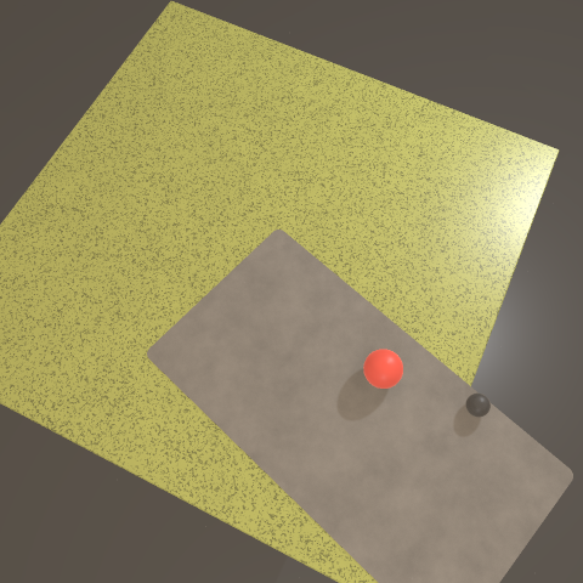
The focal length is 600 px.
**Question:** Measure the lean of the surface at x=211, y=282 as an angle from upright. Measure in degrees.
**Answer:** Around 88°

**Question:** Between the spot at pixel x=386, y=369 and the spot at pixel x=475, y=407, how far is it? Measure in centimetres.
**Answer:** Around 16.0 centimetres

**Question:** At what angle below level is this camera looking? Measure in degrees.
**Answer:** Around 68°

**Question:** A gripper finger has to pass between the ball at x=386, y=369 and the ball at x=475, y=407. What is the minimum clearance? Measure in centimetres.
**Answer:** Around 11.5 centimetres

